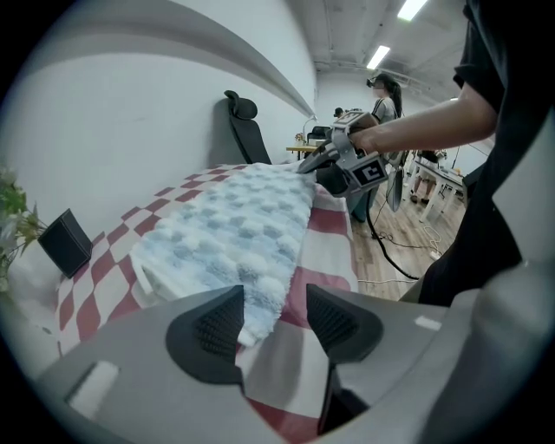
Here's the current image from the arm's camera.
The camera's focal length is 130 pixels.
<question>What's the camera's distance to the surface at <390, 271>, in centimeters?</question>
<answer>84.5cm</answer>
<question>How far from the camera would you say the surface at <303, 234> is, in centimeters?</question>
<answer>16.5cm</answer>
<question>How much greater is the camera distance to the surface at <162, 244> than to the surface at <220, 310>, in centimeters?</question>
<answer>6.4cm</answer>
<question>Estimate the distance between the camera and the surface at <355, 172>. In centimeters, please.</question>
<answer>18.6cm</answer>
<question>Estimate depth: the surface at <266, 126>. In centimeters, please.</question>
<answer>114.3cm</answer>
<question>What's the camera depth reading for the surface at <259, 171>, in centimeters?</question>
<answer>30.8cm</answer>
